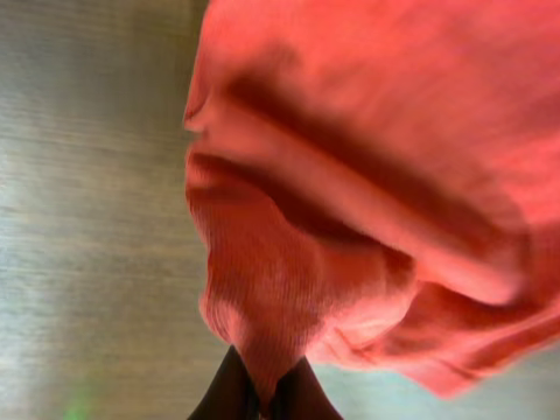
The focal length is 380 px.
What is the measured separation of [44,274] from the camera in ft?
0.430

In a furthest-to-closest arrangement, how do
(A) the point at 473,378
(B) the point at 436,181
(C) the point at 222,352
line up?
(A) the point at 473,378, (C) the point at 222,352, (B) the point at 436,181

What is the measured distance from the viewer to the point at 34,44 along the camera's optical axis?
0.295 ft

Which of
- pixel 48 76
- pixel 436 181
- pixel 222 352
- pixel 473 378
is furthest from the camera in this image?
pixel 473 378

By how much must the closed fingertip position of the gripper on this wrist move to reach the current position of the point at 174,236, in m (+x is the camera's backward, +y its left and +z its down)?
(-0.032, 0.032, -0.025)

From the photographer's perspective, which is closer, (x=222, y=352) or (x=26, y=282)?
(x=26, y=282)

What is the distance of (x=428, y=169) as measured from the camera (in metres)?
0.126

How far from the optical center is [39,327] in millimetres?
146

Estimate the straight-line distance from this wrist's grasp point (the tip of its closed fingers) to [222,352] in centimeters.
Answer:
8.1

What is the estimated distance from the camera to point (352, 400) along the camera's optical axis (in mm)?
206

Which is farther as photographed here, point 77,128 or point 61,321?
point 61,321

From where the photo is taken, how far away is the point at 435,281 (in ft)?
0.502

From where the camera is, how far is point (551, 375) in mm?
213

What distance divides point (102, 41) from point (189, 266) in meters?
0.077

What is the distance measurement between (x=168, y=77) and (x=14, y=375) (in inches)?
5.97

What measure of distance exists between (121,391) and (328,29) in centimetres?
17.7

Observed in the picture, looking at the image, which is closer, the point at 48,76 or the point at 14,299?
the point at 48,76

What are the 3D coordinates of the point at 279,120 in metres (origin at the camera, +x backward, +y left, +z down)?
(-0.110, 0.000, -0.026)

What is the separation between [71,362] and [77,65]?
0.128 metres

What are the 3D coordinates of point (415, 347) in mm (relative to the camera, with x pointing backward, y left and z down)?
(-170, -61, 61)

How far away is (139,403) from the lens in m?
0.184

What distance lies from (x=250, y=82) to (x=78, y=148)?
0.052 m

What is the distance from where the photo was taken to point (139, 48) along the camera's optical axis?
9.3 centimetres

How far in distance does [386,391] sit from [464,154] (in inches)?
5.53

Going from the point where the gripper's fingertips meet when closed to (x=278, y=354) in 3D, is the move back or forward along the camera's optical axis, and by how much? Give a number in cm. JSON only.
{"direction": "back", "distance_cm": 1.8}

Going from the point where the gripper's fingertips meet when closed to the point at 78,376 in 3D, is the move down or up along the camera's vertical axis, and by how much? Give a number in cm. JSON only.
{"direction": "down", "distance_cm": 4.1}

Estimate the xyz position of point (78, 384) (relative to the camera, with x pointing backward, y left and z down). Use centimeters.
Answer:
(-17.0, 9.2, 8.0)
